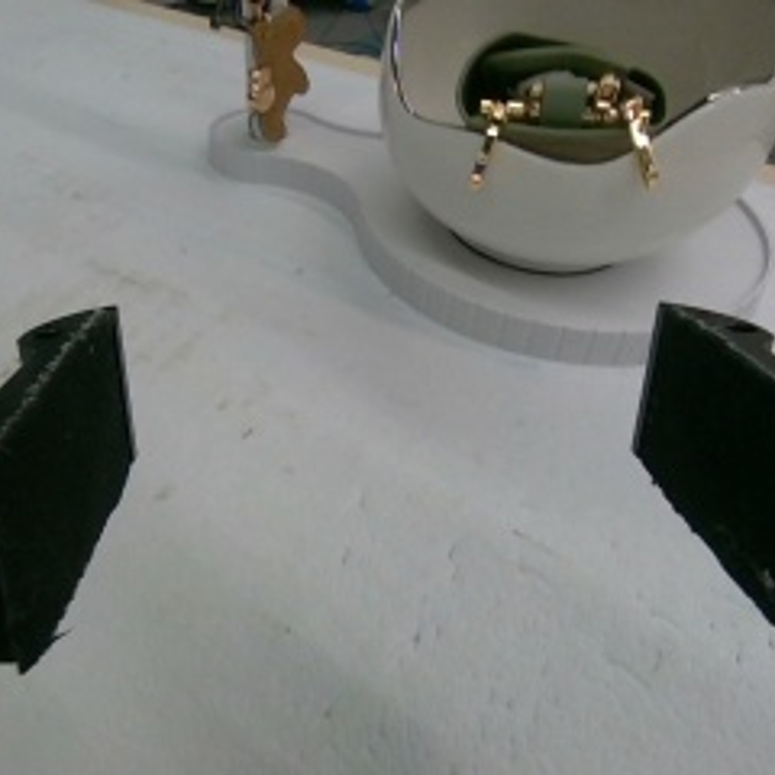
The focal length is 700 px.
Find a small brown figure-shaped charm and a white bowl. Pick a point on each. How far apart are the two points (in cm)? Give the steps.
Small brown figure-shaped charm: pixel (279, 79), depth ≈ 30.9 cm
White bowl: pixel (563, 217), depth ≈ 22.0 cm
Difference in the image plane ≈ 12.6 cm
Depth difference = 30.9 − 22.0 = 8.9 cm
Straight-line distance = √(difference in the image plane² + depth difference²) = √(12.6² + 8.9²) = 15.4 cm
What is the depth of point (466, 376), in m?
0.24
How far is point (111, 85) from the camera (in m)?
0.41
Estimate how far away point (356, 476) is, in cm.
20.4
